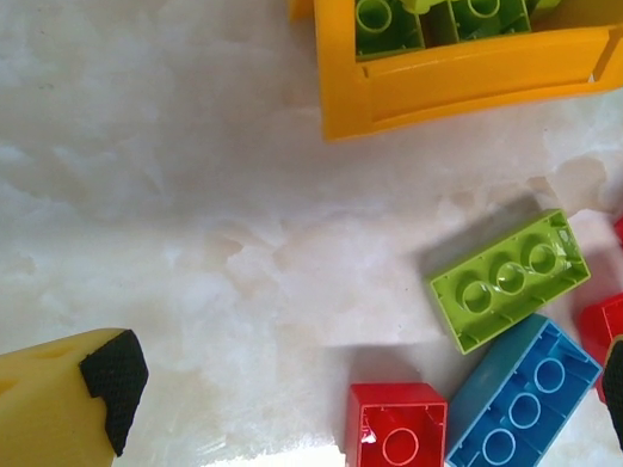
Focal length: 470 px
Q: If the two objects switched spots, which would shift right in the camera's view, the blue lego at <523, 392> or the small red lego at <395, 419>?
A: the small red lego
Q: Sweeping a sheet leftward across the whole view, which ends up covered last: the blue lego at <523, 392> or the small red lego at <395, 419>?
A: the small red lego
